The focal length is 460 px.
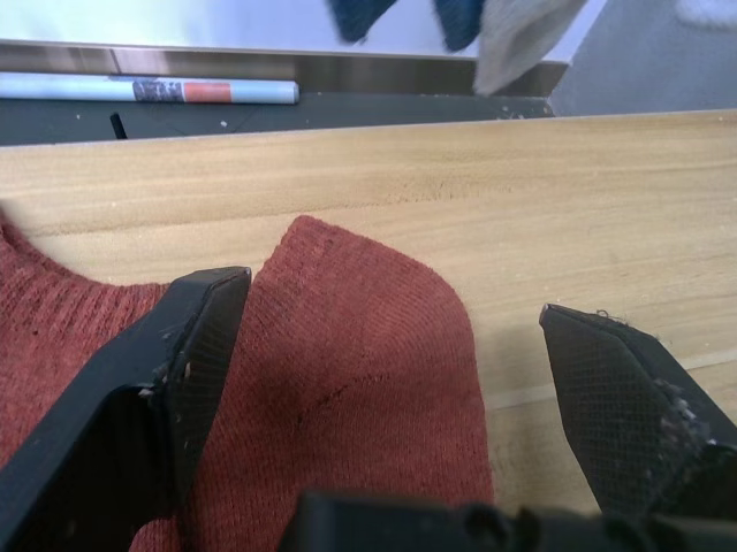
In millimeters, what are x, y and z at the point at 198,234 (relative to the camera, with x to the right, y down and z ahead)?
(-50, -12, 134)

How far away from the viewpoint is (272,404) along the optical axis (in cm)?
10.2

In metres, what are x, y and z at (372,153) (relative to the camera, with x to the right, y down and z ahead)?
(0.002, -0.043, 0.158)

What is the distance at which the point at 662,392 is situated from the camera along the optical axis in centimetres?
6.7

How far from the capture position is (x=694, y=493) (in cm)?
6.1

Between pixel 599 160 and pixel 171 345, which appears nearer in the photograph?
pixel 171 345

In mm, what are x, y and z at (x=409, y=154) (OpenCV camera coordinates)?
(15, -43, 161)

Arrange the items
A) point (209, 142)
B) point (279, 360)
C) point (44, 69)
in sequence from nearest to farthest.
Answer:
point (279, 360) → point (209, 142) → point (44, 69)

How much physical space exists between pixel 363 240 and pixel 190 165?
0.063m

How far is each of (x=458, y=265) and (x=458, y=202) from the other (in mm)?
26

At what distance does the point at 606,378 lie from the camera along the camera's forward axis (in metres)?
0.079

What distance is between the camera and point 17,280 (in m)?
0.109

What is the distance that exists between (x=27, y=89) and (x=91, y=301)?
0.971 metres

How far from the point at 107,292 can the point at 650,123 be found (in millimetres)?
205

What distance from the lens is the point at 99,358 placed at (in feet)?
0.207

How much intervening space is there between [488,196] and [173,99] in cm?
89.8

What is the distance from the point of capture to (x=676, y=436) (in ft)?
0.207

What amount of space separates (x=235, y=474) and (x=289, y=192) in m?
0.086

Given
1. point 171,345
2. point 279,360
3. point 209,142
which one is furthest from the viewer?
point 209,142

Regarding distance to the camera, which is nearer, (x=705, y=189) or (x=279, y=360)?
(x=279, y=360)

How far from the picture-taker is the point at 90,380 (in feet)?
0.196

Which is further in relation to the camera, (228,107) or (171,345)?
(228,107)

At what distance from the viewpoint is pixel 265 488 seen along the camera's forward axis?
0.305ft
